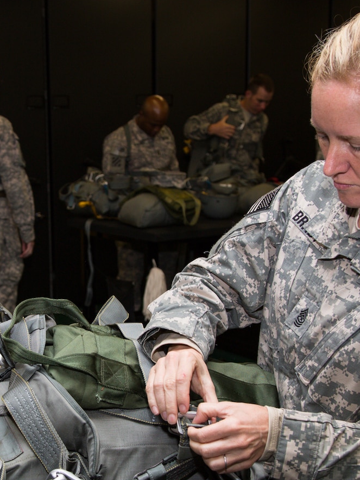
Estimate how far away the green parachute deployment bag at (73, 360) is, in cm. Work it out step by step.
Opposite edges: (13, 312), (147, 401)
True size ≈ 24.3 cm
Size in the image = √((147 − 13)² + (401 − 312)²) = 161 px
Focal length ≈ 720 px
Depth = focal length × true size ÷ size in the image = 720 × 24.3 ÷ 161 = 108.7 cm
